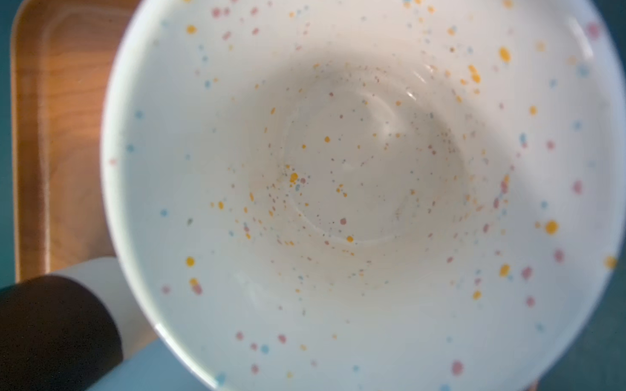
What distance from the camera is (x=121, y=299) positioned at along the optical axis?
17.4 centimetres

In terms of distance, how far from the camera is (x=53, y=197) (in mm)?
204

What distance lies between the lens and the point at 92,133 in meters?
0.188

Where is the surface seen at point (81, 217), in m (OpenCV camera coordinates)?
(-0.147, 0.012, 0.201)

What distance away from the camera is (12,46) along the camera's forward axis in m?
0.179

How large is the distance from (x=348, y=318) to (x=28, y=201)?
232 millimetres

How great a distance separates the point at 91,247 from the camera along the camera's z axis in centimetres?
20.3

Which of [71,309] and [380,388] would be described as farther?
[71,309]

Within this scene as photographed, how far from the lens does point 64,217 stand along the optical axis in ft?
0.671

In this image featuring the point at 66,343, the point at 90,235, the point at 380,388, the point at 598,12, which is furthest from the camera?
the point at 90,235

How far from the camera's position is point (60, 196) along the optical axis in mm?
202

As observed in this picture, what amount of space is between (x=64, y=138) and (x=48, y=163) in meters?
0.021

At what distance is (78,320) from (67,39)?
0.490ft

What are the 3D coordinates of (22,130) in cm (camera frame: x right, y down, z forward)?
(-17.7, -3.8, 19.3)

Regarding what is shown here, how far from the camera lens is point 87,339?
0.152m

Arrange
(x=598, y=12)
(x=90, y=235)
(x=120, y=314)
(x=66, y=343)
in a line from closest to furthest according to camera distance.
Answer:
(x=598, y=12)
(x=66, y=343)
(x=120, y=314)
(x=90, y=235)

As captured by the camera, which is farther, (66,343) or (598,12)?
(66,343)

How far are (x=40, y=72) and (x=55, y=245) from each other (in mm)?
104

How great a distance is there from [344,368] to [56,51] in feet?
0.763

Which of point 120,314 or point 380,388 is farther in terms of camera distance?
point 120,314

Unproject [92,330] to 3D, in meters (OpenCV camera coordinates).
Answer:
(-0.106, 0.061, 0.155)

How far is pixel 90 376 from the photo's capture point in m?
0.147

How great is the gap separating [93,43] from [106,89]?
25mm
